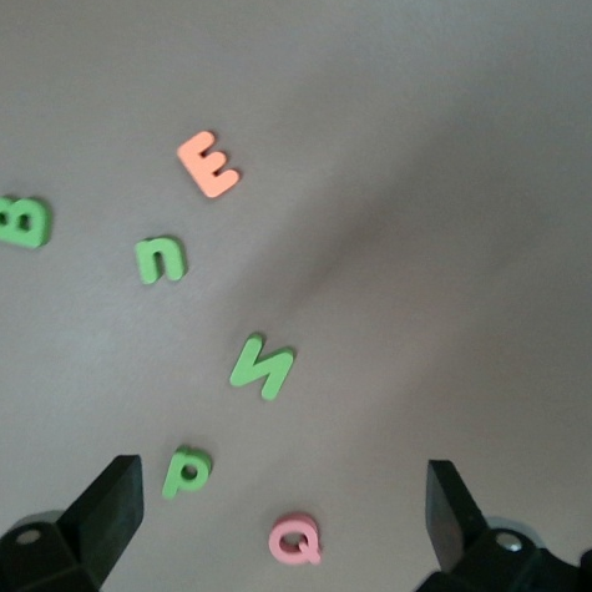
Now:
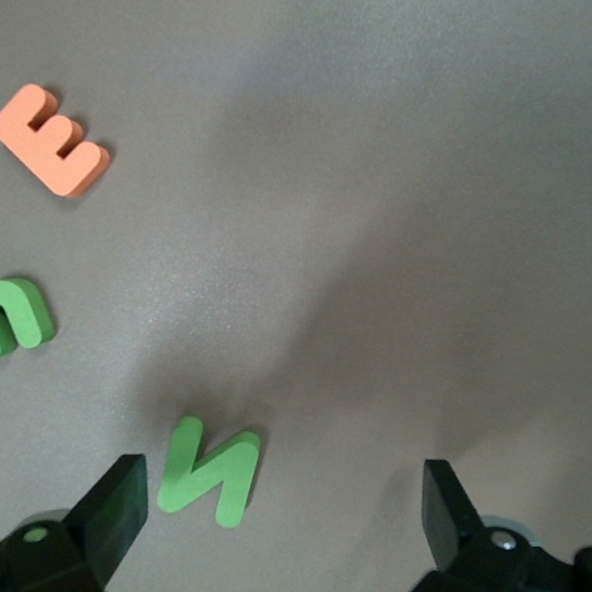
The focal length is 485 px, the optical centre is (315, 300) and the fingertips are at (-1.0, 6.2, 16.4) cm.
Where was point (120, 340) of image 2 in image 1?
[223, 282]
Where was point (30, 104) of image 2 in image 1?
[203, 142]
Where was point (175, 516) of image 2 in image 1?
[239, 389]
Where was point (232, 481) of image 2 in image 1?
[275, 373]
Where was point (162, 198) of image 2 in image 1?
[264, 205]
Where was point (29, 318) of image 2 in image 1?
[177, 263]
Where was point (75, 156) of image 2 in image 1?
[223, 176]
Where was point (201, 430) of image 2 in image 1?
[262, 342]
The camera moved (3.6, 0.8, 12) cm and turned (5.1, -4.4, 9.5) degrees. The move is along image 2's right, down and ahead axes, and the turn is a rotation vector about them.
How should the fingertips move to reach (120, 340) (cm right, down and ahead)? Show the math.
In image 1: (223, 282)
Lens distortion: small
With the camera's turn undone = (223, 282) rotated by (-5.1, 4.4, -9.5) degrees = (263, 337)
Disparity in x = 263 - 120 = 143 px
Pixels from centre = 263 - 315 = -52 px
Depth = (focal length · move right - pixels from centre · move ahead) / disparity = (485 · 3.6 - (-52) · 12) / 143 = (1746 - (-624)) / 143 = 2370 / 143 = 16.6 cm
Right of the camera = (x - centre x) · depth / focal length = (120 - 315) · 16.6 / 485 = -6.7 cm
Down from the camera = (y - centre y) · depth / focal length = (340 - 300) · 16.6 / 485 = 1.4 cm
From the fingertips = (right, down, depth) - fingertips = (-6.7, 1.4, 16.6) - (-1.0, 6.2, 16.4) = (-5.7, -4.8, 0.2) cm
Would the fingertips close on that exact spot? no
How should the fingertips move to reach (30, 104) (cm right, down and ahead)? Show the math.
In image 1: (203, 142)
Lens distortion: small
With the camera's turn undone = (203, 142) rotated by (-5.1, 4.4, -9.5) degrees = (224, 207)
Disparity in x = 224 - 30 = 194 px
Pixels from centre = 224 - 315 = -91 px
Depth = (focal length · move right - pixels from centre · move ahead) / disparity = (485 · 3.6 - (-91) · 12) / 194 = (1746 - (-1092)) / 194 = 2838 / 194 = 14.6 cm
Right of the camera ≈ -8.7 cm
Down from the camera ≈ -6.0 cm
From the fingertips = (right, down, depth) - fingertips = (-8.7, -6.0, 14.6) - (-1.0, 6.2, 16.4) = (-7.7, -12.2, -1.8) cm
Would the fingertips close on that exact spot? no
